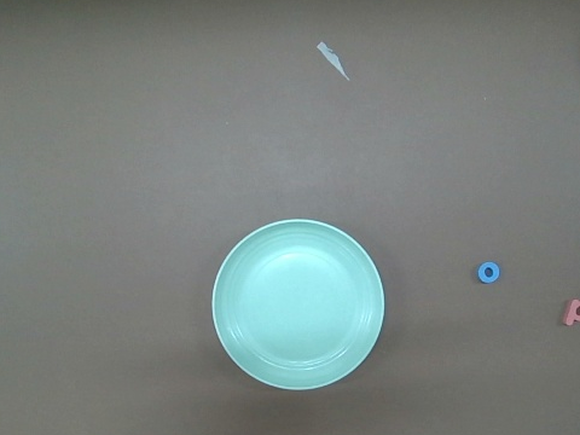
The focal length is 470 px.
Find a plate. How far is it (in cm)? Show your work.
Pixel: (297, 305)
Edges: (213, 303), (383, 303)
Apparent size = 383 - 213 = 170 px
Physical size: about 19.6 cm
Depth = focal length * physical size / apparent size = 470 * 19.6 / 170 = 54.2 cm
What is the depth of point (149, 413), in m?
0.576
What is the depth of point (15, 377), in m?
0.574
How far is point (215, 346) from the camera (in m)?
0.568
